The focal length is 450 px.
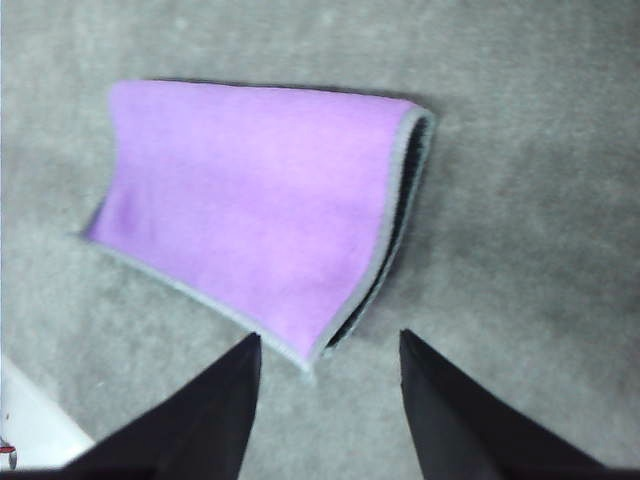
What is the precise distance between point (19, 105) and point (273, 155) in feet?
1.200

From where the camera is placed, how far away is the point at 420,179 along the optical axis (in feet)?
0.641

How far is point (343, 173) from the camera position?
203 mm

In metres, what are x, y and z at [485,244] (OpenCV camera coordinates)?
(0.061, 0.002, 0.177)

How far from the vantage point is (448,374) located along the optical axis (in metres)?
0.098

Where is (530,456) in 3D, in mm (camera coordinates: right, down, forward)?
(31, 33, 69)

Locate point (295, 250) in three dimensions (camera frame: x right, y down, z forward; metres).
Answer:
(-0.016, 0.006, 0.224)

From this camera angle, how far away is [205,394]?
89 millimetres

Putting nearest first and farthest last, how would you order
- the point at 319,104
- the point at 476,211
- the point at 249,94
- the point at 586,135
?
the point at 586,135 → the point at 476,211 → the point at 319,104 → the point at 249,94

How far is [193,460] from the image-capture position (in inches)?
3.01

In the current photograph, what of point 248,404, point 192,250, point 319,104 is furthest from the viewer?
point 192,250

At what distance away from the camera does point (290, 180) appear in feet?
0.745

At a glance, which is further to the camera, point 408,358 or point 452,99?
point 452,99

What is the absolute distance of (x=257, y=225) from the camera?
0.241 m

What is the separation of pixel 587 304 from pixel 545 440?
0.098 meters

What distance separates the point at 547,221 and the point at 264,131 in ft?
0.456

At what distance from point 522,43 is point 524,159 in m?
0.045

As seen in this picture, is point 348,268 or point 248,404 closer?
point 248,404

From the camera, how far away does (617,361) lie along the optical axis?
0.490 ft

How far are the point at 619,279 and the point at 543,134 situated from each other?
5.7 centimetres

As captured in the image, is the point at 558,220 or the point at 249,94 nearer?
the point at 558,220

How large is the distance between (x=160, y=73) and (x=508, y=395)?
29.0cm

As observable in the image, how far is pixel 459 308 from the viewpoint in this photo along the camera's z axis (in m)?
0.181
